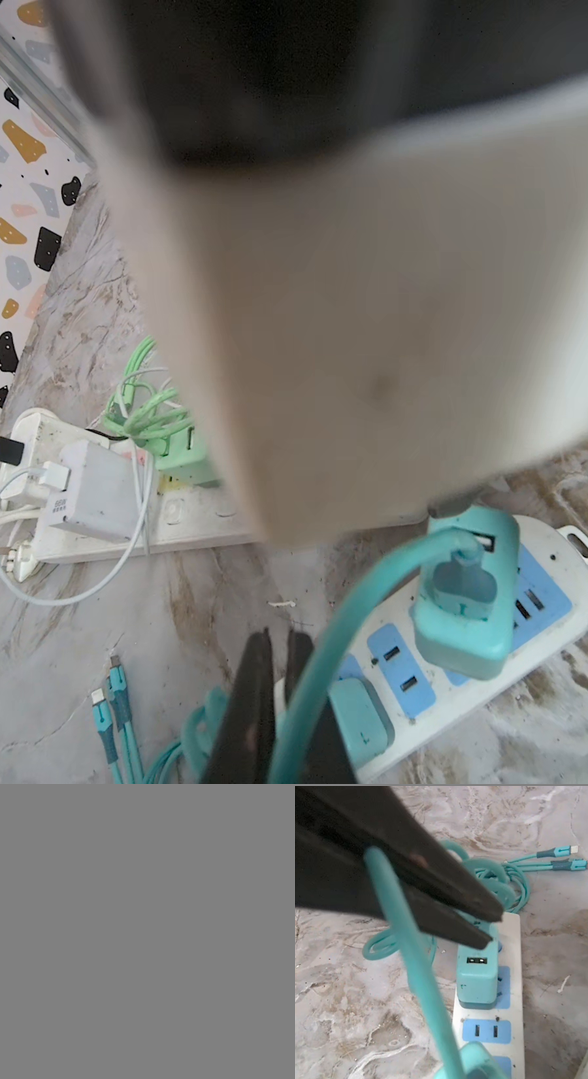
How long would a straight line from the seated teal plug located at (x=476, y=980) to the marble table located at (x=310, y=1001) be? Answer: Around 17.7 centimeters.
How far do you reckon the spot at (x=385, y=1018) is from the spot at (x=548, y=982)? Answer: Around 14.4 centimeters.
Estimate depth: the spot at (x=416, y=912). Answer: Around 6.4 centimeters.
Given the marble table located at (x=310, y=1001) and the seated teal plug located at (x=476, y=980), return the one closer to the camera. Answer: The seated teal plug.
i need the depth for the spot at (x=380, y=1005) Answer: Around 24.6 centimeters.
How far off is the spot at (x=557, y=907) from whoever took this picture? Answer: Around 27.5 centimeters.
